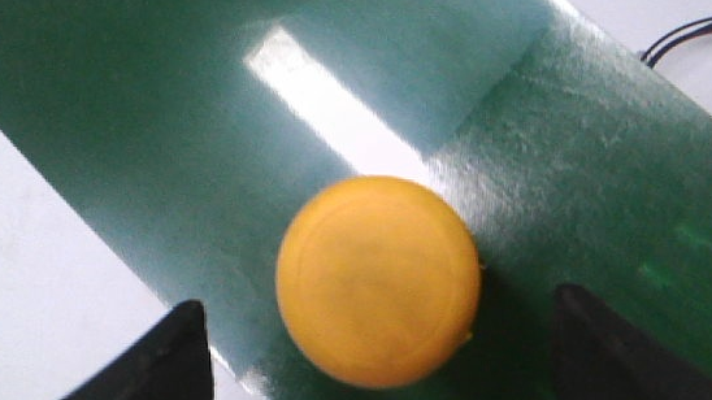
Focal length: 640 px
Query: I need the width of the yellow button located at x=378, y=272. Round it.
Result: 4 cm
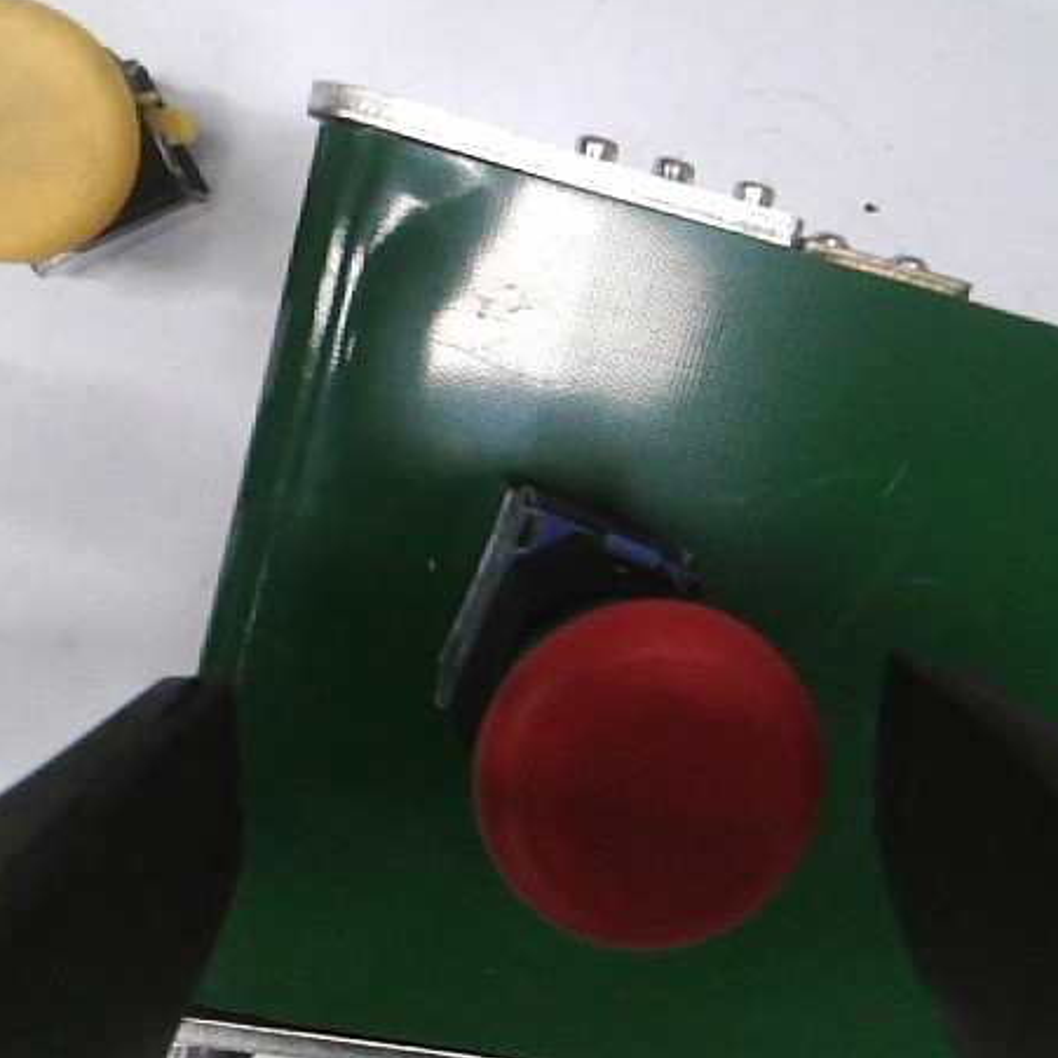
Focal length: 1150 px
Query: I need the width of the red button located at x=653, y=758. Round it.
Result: 4 cm
